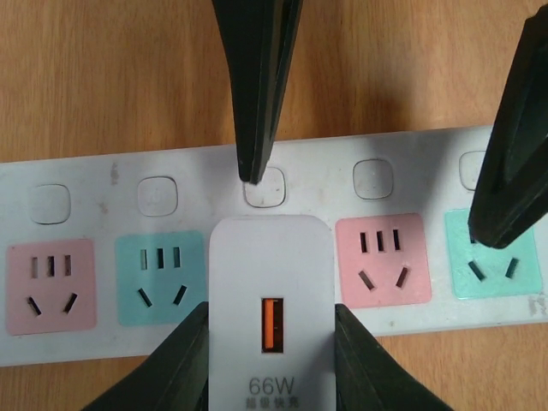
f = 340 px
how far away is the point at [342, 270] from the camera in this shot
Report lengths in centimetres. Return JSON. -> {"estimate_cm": 12.5}
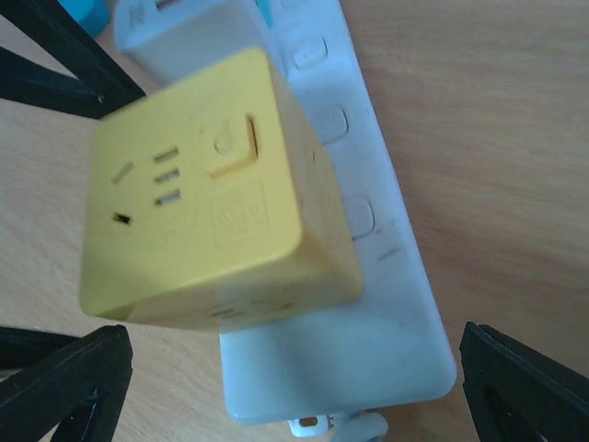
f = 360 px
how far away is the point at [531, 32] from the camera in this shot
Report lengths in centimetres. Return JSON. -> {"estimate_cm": 15.9}
